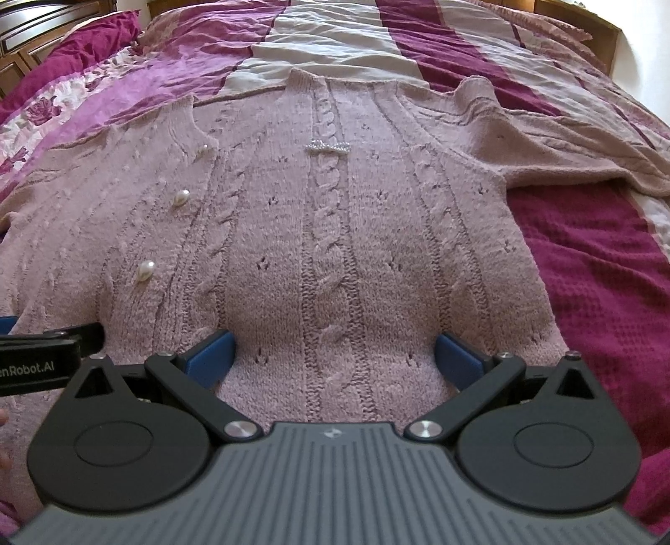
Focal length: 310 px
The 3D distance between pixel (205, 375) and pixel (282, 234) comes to 9.8 cm.
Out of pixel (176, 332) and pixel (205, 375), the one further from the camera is pixel (176, 332).
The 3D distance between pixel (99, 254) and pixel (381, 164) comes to 21.6 cm.
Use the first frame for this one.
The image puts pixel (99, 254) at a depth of 17.6 cm.
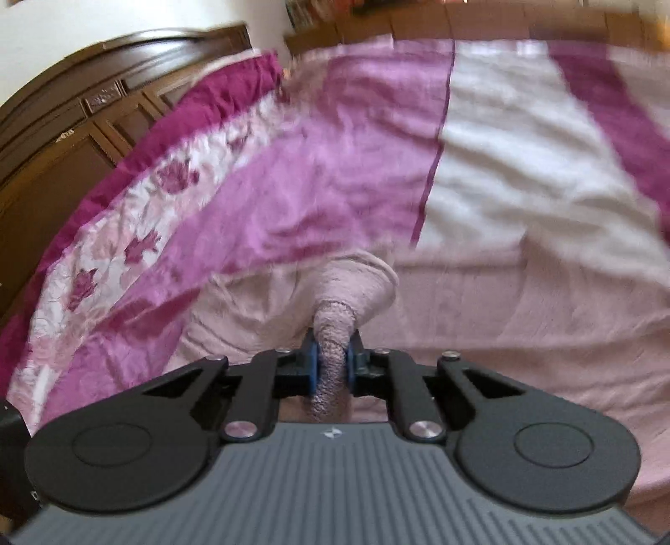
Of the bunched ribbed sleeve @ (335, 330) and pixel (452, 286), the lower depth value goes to the bunched ribbed sleeve @ (335, 330).
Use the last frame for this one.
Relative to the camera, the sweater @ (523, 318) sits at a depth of 20.7 cm.
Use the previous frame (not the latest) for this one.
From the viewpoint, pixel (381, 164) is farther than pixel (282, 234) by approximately 4.3 cm.
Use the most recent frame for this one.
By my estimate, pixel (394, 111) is 58.1 cm from the camera.
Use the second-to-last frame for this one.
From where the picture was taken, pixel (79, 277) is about 16.3 cm away.
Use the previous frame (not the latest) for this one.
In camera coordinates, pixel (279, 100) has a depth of 31.0 cm.
